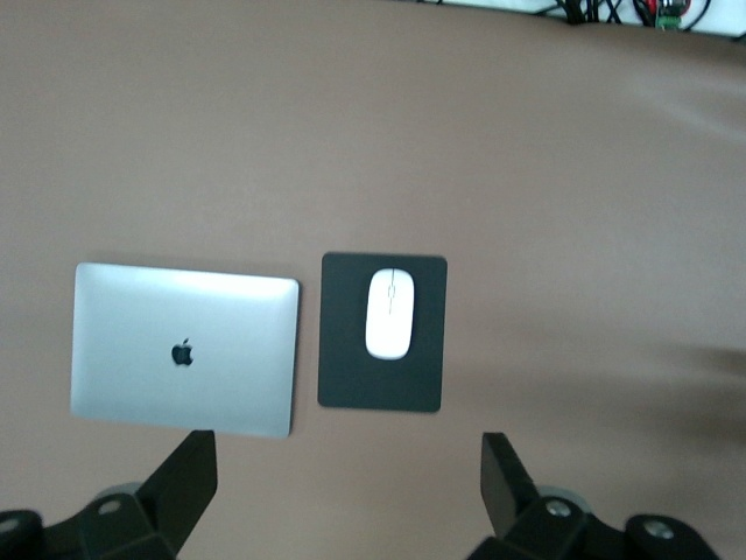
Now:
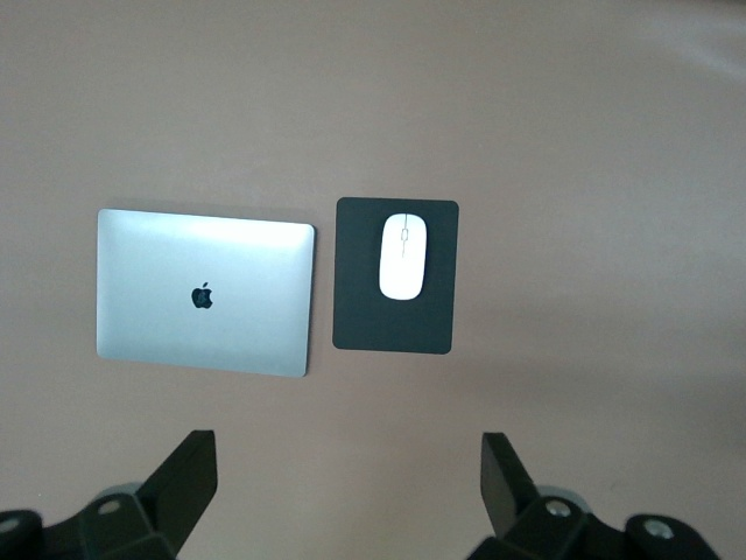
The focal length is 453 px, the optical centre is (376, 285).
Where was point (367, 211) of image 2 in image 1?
[354, 266]
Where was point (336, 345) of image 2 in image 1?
[321, 405]
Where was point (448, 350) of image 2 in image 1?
[437, 409]
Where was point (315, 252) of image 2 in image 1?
[299, 308]
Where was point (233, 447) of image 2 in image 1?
[213, 511]
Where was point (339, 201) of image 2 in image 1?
[325, 255]
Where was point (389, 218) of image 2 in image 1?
[376, 274]
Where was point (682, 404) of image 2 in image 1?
[681, 465]
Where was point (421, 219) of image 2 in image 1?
[408, 275]
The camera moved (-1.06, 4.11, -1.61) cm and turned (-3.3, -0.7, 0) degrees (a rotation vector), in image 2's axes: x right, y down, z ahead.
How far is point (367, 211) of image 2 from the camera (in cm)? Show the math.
Match in image 1: (354, 266)
Lens distortion: small
Without the rotation = (354, 266) rotated by (3.3, 0.7, 0) degrees = (359, 240)
Disparity in y = 240 − 211 = 29 px
Pixels from centre = 240 − 285 = -45 px
Depth = (focal length × move down − pixels from centre × move ahead) ÷ disparity = (453 × 4.11 − (-45) × (-1.61)) ÷ 29 = (1861.83 − 72.45) ÷ 29 = 1789.38 ÷ 29 = 61.7 cm
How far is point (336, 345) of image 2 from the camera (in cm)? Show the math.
Match in image 1: (321, 405)
Lens distortion: small
Without the rotation = (321, 405) rotated by (3.3, 0.7, 0) degrees = (327, 377)
Disparity in y = 377 − 345 = 32 px
Pixels from centre = 377 − 285 = 92 px
Depth = (focal length × move down − pixels from centre × move ahead) ÷ disparity = (453 × 4.11 − 92 × (-1.61)) ÷ 32 = (1861.83 − (-148.12)) ÷ 32 = 2009.95 ÷ 32 = 62.8 cm
